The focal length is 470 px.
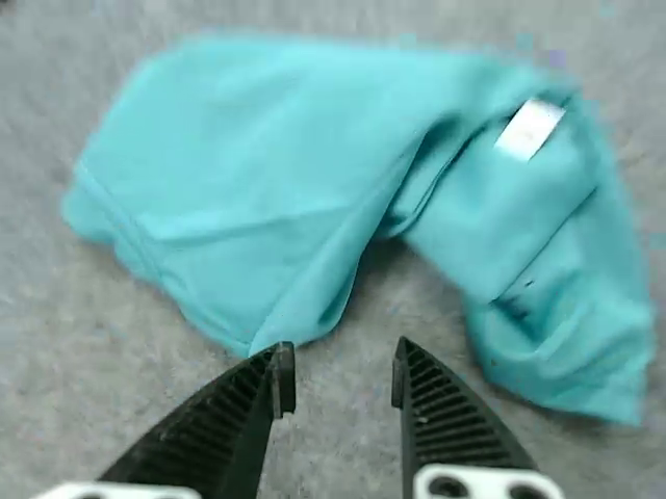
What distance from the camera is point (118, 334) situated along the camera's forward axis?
197 mm

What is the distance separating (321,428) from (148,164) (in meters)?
0.12

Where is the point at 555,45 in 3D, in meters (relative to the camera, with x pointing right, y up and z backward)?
(0.088, 0.076, -0.180)

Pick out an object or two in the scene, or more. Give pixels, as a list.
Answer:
- teal shirt [343,198]
- small white label [530,127]

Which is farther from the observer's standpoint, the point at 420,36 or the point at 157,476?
the point at 420,36

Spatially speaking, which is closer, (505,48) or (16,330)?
(505,48)

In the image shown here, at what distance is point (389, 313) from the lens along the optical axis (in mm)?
185

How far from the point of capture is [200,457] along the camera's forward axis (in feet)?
0.27

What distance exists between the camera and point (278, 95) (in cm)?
17.5

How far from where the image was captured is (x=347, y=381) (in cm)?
18.6

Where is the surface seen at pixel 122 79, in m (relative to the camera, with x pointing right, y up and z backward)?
(-0.085, 0.070, -0.202)

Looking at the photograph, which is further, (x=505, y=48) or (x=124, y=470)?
(x=505, y=48)

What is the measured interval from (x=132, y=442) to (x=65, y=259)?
0.268 ft

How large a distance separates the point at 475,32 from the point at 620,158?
7.2 centimetres

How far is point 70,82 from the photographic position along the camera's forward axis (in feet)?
0.67

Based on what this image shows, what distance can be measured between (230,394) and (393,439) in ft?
0.35

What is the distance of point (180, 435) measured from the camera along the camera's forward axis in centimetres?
8.6

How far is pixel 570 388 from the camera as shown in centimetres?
15.8
